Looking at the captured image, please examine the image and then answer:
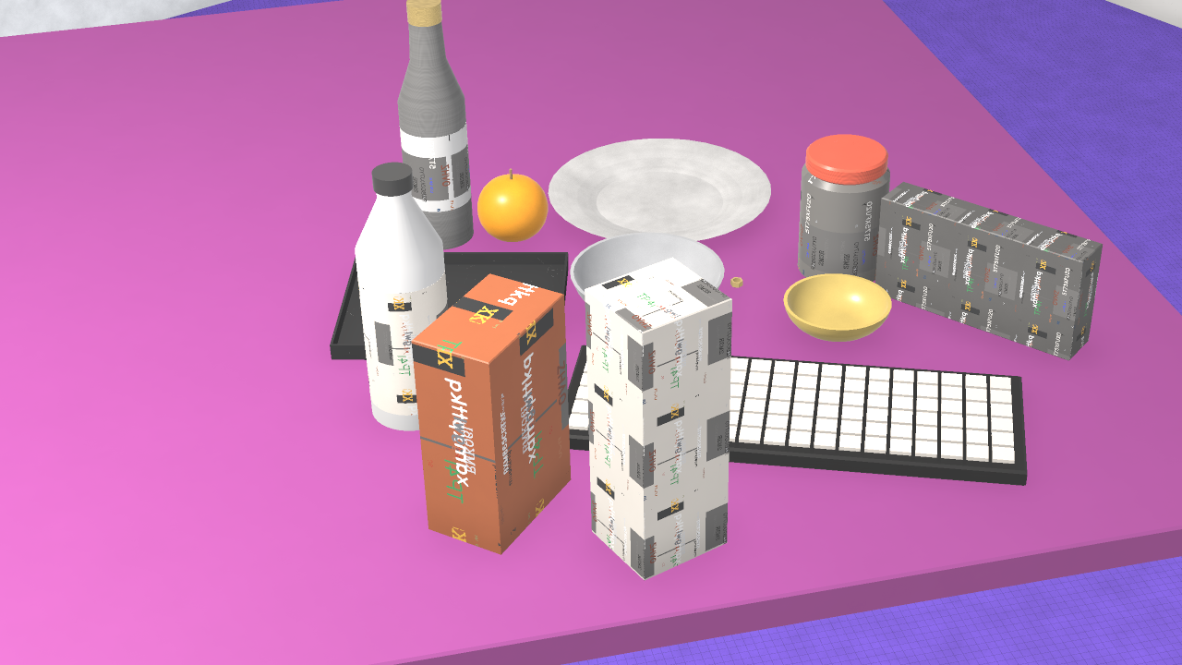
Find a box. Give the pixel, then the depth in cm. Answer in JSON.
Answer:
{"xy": [493, 411], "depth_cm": 123.7}

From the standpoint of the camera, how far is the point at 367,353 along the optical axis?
1416mm

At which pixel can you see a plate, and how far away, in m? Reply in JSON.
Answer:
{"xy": [659, 189], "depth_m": 1.753}

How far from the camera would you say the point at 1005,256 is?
4.884 feet

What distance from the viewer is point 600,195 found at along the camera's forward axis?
68.75 inches

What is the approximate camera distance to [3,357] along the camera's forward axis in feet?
5.043

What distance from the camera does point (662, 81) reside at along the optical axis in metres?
1.968

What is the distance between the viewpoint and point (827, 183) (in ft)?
5.070

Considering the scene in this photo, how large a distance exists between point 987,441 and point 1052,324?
164mm

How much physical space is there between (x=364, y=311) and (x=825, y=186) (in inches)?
16.42

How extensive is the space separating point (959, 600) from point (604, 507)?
4.680 ft

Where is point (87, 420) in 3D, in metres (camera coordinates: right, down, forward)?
(-0.404, 0.071, 1.457)

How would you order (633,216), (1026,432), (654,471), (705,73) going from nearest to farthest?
(654,471), (1026,432), (633,216), (705,73)

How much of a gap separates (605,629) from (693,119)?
2.564ft

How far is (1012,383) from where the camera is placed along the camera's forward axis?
1.446 meters

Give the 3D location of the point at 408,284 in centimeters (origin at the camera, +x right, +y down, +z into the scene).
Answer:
(-13.7, -3.6, 136.3)

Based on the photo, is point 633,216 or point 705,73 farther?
point 705,73

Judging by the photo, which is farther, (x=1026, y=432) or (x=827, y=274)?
(x=827, y=274)

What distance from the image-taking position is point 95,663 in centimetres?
121.8
